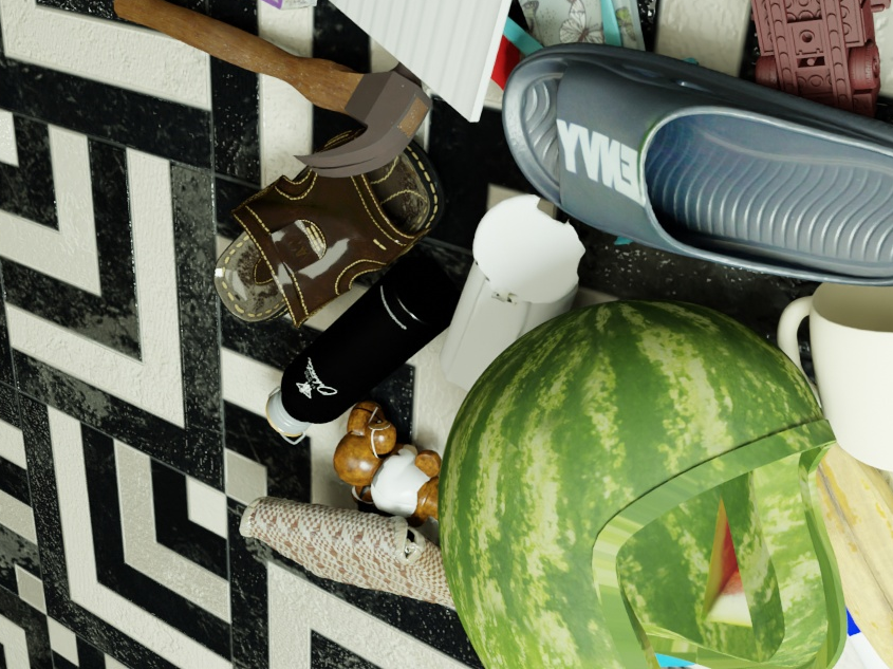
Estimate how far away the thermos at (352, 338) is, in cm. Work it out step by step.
Edge pixels: (277, 431), (446, 271)
True span across the line of sight ≈ 18.8 cm
Apparent span = sqrt((446 - 277)^2 + (431 - 271)^2) = 233 px
Focal length ≈ 970 px
Depth = focal length * true span / apparent span = 970 * 18.8 / 233 = 78.3 cm
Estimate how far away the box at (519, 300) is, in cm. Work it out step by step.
Edge pixels: (525, 194), (469, 389)
True span across the line of sight ≈ 13.7 cm
Apparent span = sqrt((525 - 469)^2 + (389 - 194)^2) = 203 px
Depth = focal length * true span / apparent span = 970 * 13.7 / 203 = 65.5 cm
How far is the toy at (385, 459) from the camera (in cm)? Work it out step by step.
Edge pixels: (342, 437), (438, 515)
True span across the line of sight ≈ 10.1 cm
Apparent span = sqrt((438 - 342)^2 + (515 - 437)^2) = 124 px
Depth = focal length * true span / apparent span = 970 * 10.1 / 124 = 79.0 cm
